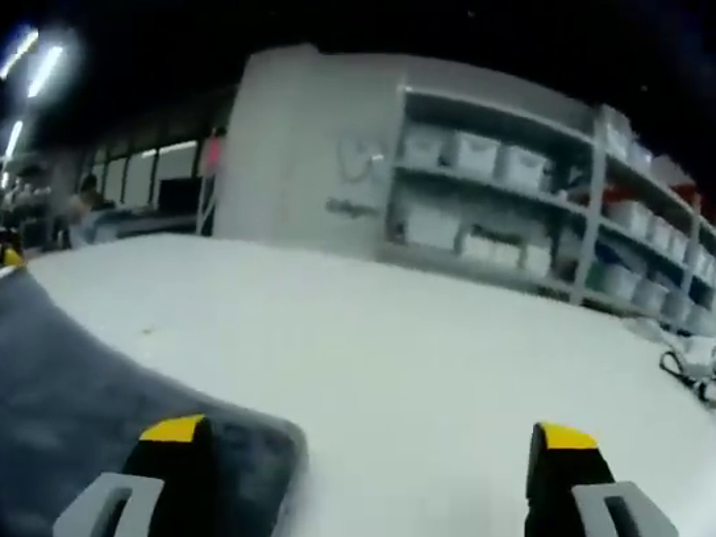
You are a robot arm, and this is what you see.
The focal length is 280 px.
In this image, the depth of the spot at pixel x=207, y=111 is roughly 3.065 metres.
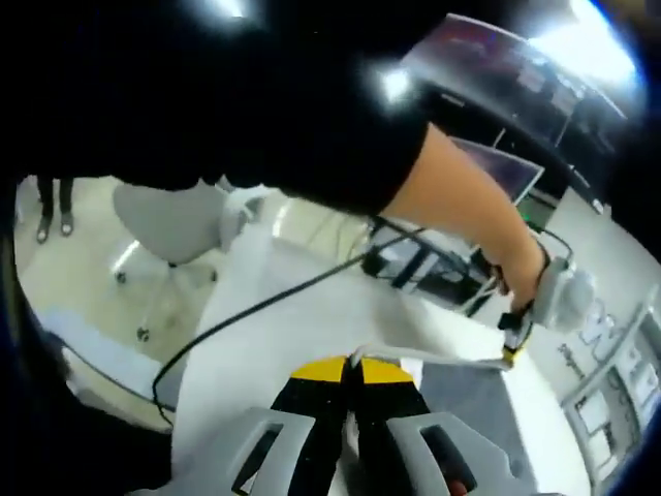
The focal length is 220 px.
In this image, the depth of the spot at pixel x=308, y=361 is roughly 0.196 metres.
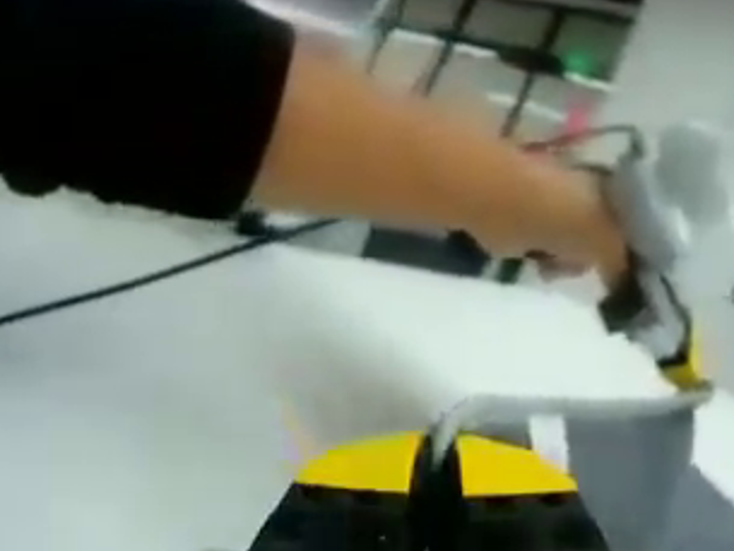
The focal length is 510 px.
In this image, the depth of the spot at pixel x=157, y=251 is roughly 0.438 metres.
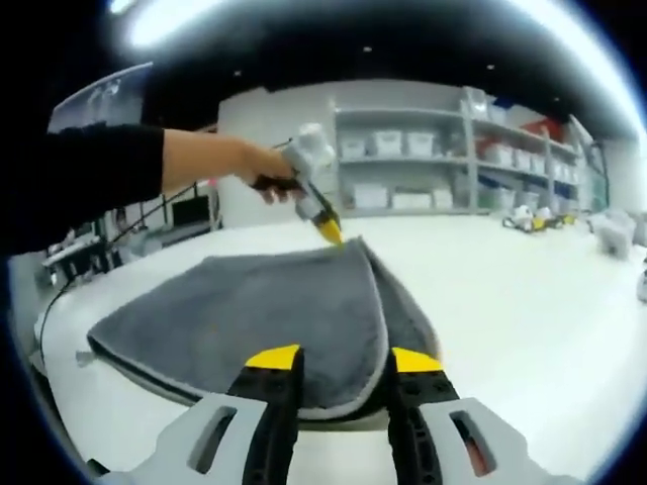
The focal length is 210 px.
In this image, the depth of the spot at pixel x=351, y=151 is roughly 2.110 metres.
